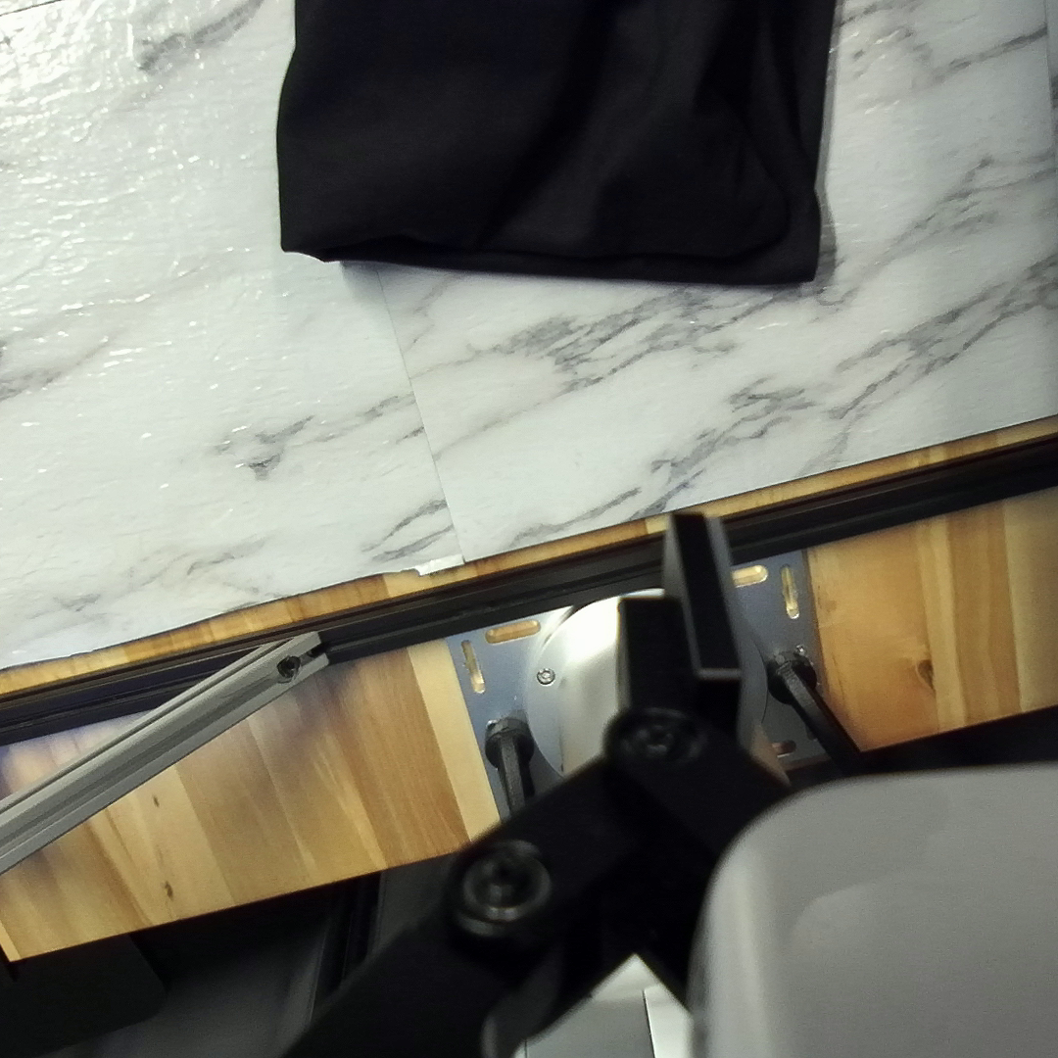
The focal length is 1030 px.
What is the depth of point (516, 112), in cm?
40.2
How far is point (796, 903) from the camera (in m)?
0.071
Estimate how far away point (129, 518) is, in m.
0.488
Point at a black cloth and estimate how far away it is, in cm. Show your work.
Location: (543, 137)
Opposite edges: (277, 142), (819, 142)
Size in pixels = 819 − 277 = 542 px
Actual size ≈ 22.4 cm
Depth = focal length × actual size / size in pixels = 1030 × 22.4 / 542 = 42.6 cm
